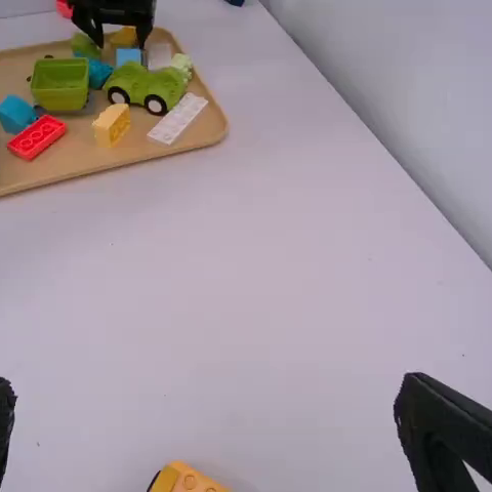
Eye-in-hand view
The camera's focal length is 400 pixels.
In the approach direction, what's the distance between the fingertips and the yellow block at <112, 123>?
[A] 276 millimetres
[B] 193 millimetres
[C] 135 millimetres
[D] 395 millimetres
[D] 395 millimetres
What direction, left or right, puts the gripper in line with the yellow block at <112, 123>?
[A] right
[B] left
[B] left
